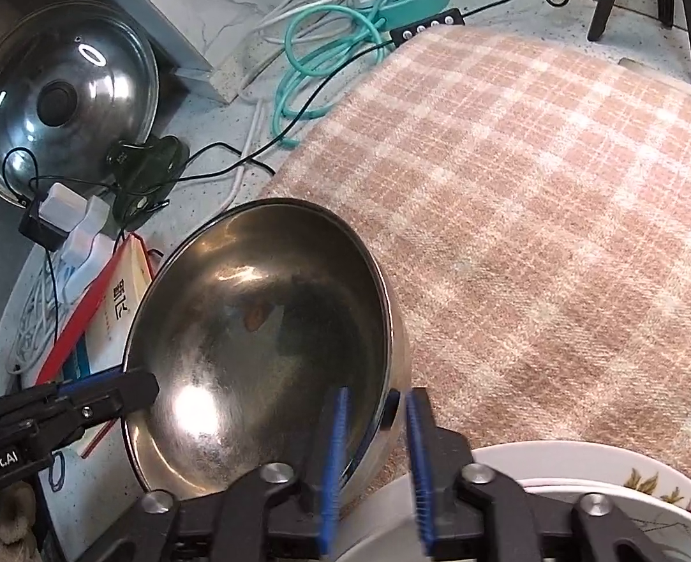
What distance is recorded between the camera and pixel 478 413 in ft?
0.509

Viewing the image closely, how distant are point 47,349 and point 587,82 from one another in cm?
65.2

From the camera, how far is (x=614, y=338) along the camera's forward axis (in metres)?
0.140

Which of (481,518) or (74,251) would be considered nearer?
(481,518)

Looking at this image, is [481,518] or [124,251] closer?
[481,518]

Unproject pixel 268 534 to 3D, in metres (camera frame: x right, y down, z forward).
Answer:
(-0.015, 0.047, 0.062)

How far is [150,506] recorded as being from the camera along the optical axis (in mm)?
64

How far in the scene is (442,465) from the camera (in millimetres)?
79

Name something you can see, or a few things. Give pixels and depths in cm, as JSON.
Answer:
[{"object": "big steel bowl", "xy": [268, 341], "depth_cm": 18.6}, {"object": "plaid mat", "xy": [562, 201], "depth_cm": 17.4}]

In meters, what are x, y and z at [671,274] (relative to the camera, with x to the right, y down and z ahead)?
(0.148, -0.005, 0.134)

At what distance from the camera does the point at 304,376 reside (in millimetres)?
171

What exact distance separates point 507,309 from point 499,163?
0.279 feet

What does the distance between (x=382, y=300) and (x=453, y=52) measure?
23.4cm

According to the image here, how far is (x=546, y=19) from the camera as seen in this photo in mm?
272

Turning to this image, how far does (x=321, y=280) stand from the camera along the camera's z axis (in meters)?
0.171

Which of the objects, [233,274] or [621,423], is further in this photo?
[233,274]

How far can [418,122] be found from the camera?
9.35 inches
